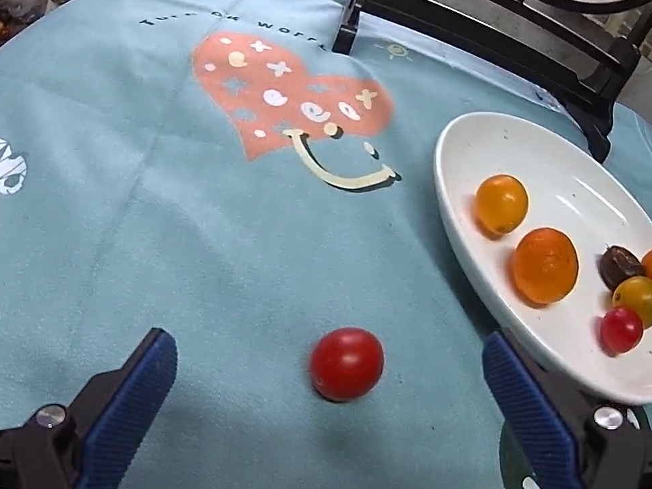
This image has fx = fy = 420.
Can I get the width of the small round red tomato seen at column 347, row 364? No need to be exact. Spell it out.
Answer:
Three centimetres.
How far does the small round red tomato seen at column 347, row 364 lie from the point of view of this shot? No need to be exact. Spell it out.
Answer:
Fifteen centimetres.
